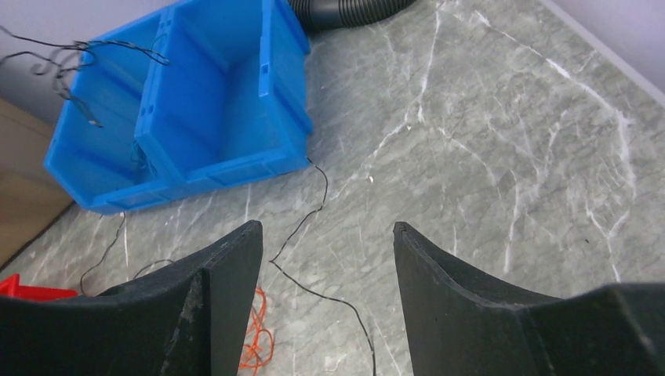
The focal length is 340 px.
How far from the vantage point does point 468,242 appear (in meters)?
0.311

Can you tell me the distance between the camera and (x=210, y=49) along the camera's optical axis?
1.588 feet

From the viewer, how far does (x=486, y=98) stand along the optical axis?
14.17 inches

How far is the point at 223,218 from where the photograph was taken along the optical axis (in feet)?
1.375

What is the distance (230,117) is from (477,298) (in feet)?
1.526

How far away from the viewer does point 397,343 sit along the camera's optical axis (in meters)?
0.299

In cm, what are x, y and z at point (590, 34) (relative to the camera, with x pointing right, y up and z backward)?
(26.2, 15.8, -34.9)

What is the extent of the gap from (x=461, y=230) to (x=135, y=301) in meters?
0.297

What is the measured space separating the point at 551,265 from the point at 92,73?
601 millimetres

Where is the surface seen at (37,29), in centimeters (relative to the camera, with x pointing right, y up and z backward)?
(-47.2, 24.6, -52.8)

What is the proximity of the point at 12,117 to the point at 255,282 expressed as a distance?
2.051 feet

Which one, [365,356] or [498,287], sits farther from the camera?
[365,356]

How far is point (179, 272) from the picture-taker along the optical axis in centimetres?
8.9

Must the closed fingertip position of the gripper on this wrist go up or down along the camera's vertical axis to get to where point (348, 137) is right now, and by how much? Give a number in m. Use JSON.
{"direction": "up", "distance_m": 0.076}

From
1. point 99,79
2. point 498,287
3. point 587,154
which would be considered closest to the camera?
point 498,287

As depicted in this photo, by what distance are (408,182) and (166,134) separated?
0.883 feet

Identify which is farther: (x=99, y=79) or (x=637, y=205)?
(x=99, y=79)

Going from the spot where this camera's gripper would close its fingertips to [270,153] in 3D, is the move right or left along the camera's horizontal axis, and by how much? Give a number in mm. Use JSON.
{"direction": "left", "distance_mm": 67}

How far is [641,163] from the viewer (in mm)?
288

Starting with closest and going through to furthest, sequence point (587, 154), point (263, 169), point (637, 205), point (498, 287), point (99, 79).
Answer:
1. point (498, 287)
2. point (637, 205)
3. point (587, 154)
4. point (263, 169)
5. point (99, 79)

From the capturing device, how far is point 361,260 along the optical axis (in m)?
0.339

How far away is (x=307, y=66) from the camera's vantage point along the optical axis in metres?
0.470

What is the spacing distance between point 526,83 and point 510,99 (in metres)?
0.025

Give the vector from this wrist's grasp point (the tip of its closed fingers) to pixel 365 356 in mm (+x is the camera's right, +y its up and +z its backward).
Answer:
(29, -134, -155)

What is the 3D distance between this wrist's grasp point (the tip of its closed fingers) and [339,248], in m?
0.208

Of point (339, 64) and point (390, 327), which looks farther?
point (339, 64)

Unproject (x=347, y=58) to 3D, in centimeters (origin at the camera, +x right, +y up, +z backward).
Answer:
(1.2, 17.0, -45.0)
